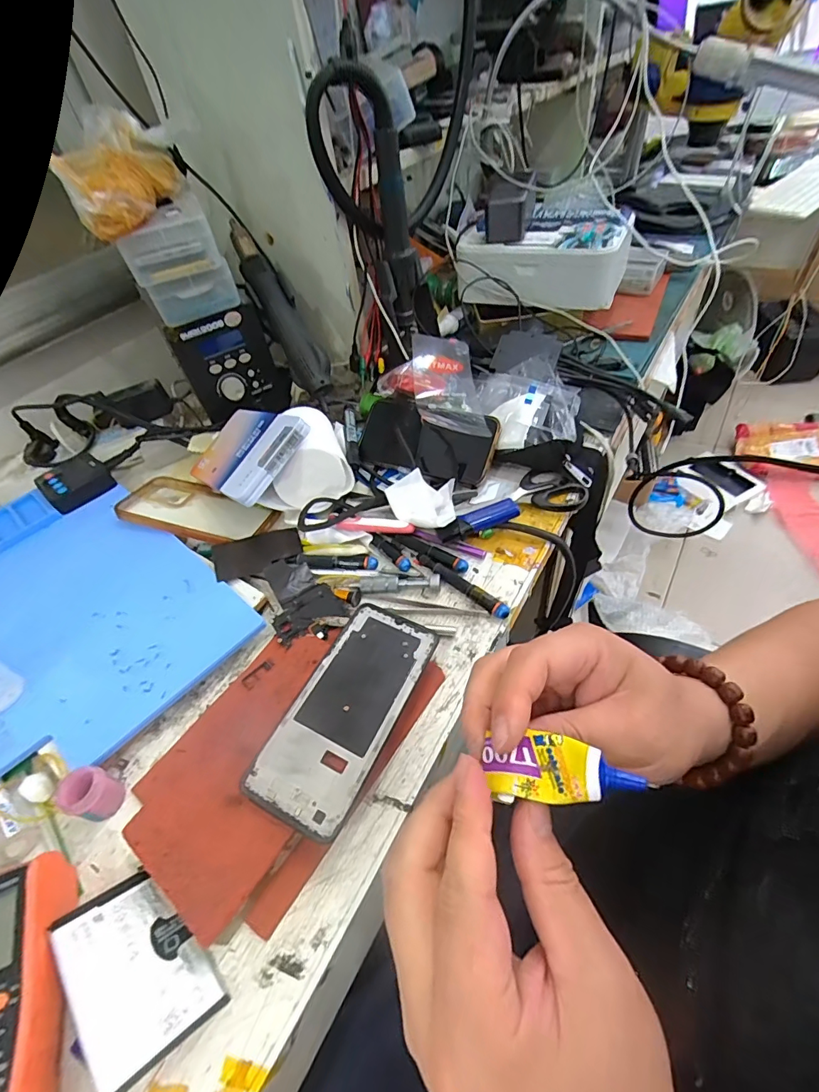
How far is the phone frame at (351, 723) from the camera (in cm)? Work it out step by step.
Opposite edges: (389, 615), (282, 821)
True size ≈ 16.8 cm
Apparent size = √((389 − 282)² + (821 − 615)²) = 232 px
Focal length ≈ 460 px
Depth = focal length × true size / apparent size = 460 × 16.8 / 232 = 33.3 cm
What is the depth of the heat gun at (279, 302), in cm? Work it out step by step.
Opposite edges: (237, 222), (324, 395)
True size ≈ 24.2 cm
Apparent size = √((324 − 237)² + (395 − 222)²) = 194 px
Depth = focal length × true size / apparent size = 460 × 24.2 / 194 = 57.4 cm
